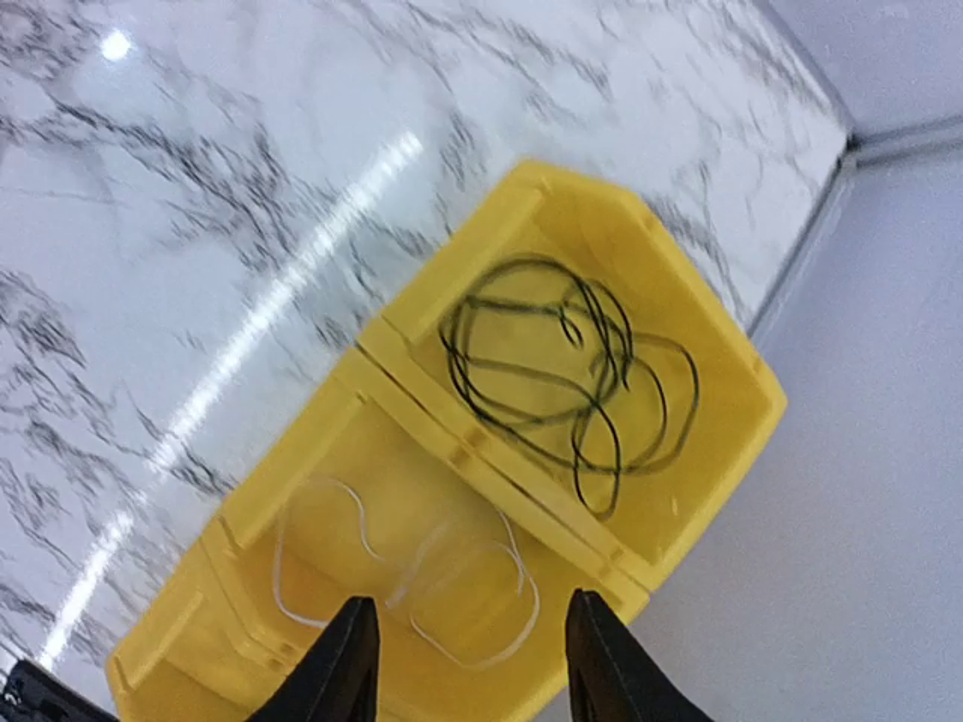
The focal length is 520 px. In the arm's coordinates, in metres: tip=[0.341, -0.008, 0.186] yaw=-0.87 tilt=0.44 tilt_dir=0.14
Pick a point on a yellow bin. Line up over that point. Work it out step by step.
Yellow bin: pixel (574, 218)
Spot straight below the gripper: (386, 430)
Error right in the image ≈ 0.085 m
Error up in the image ≈ 0.104 m
Image right, in the arm's axes = (cos(yaw), sin(yaw)) = (cos(-0.87), sin(-0.87)) = (0.645, -0.764)
Image up, in the arm's axes = (-sin(yaw), cos(yaw)) = (0.764, 0.645)
Move = error right × image right + error up × image up = 0.085 × (0.645, -0.764) + 0.104 × (0.764, 0.645) = (0.134, 0.002) m
Goal = tip + move = (0.341, -0.008) + (0.134, 0.002) = (0.475, -0.006) m
Length of the move = √(0.134² + 0.002²) = 0.134 m
Already lined up (within 0.02 m)? 0.134 ≥ 0.02, so no
